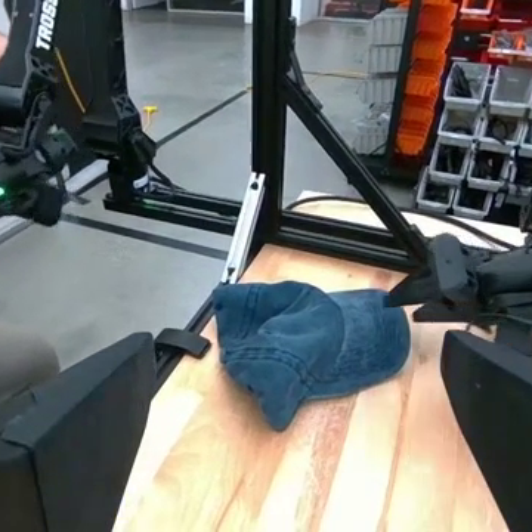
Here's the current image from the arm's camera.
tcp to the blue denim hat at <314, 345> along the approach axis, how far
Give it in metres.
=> 0.303
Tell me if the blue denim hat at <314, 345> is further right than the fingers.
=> Yep.
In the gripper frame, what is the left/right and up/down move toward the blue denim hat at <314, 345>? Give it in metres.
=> 0.051 right and 0.170 down
